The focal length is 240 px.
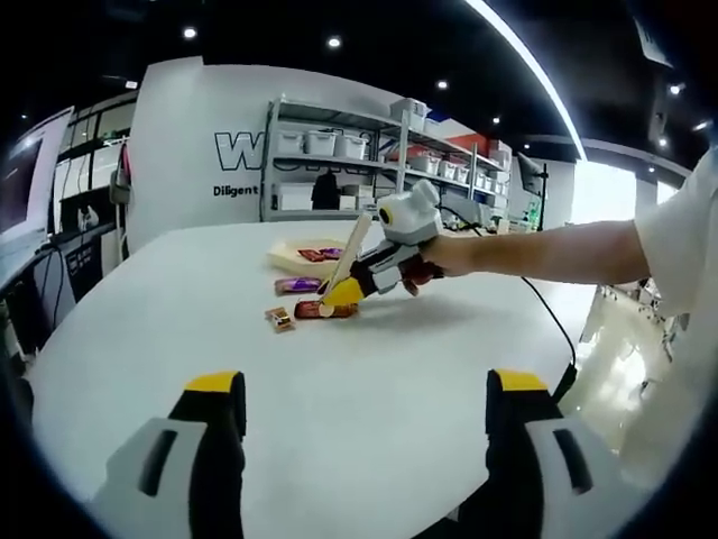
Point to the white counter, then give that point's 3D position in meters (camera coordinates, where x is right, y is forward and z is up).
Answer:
(168, 337), at (-0.239, 0.209, -0.082)

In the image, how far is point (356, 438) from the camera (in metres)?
0.143

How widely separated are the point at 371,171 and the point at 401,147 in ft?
1.872

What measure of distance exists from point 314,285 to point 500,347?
0.293 metres

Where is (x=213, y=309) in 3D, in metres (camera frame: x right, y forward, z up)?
(-0.217, 0.291, -0.056)

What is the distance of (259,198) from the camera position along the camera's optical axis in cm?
242.9

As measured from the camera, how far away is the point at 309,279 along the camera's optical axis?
0.384 meters

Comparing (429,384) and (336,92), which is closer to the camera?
(429,384)

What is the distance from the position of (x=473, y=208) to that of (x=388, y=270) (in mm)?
2899

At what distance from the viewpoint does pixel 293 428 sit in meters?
0.144

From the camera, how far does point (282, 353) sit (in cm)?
23.0

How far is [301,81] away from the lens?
215.8 centimetres

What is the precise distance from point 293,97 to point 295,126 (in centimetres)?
43.6

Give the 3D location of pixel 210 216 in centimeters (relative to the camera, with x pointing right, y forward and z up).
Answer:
(-169.1, 217.4, 59.9)

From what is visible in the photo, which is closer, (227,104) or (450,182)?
(227,104)

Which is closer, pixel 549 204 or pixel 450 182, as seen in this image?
pixel 450 182

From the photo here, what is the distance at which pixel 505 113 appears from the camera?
308.5 cm

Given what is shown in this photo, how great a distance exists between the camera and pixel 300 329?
10.90 inches
